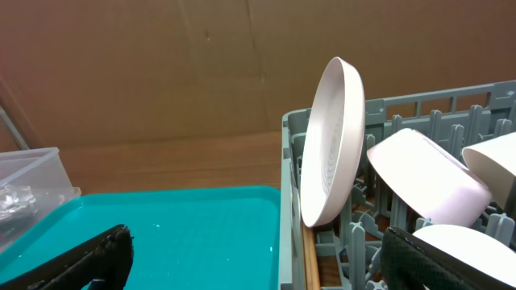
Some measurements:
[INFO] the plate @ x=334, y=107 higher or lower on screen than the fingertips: higher
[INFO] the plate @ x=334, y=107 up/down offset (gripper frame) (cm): 3 down
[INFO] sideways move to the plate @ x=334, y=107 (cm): 10 right
